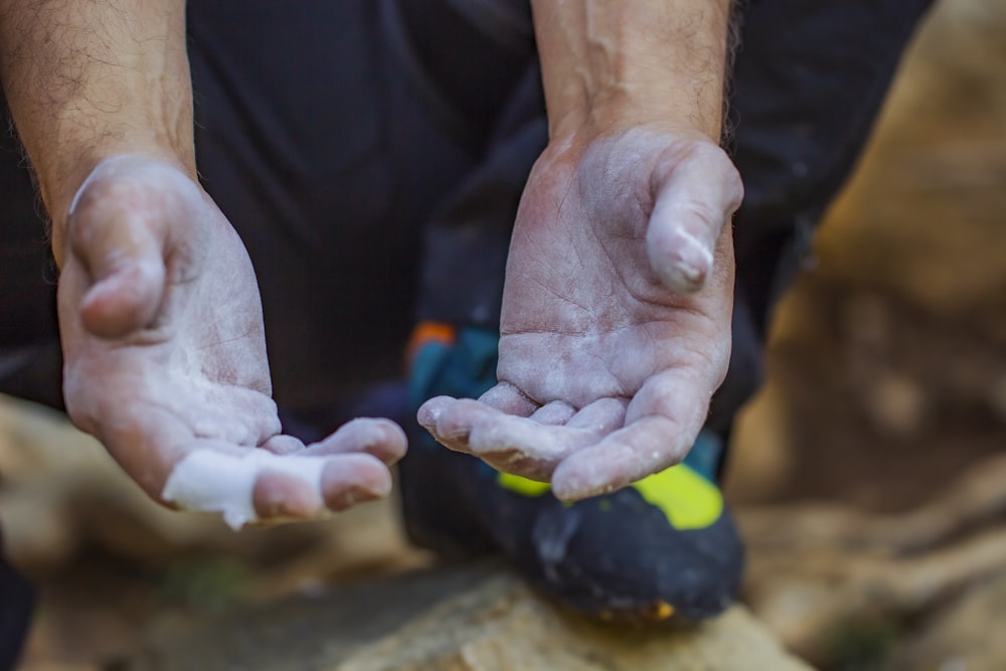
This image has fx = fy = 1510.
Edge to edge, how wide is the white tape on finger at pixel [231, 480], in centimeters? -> 2.6 centimeters
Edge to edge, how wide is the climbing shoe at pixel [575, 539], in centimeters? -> 10.9 centimeters
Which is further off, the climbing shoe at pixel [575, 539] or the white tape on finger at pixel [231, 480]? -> the climbing shoe
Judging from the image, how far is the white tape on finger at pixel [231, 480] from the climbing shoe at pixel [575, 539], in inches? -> 9.2 inches
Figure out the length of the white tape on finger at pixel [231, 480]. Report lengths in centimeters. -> 5.6 centimeters
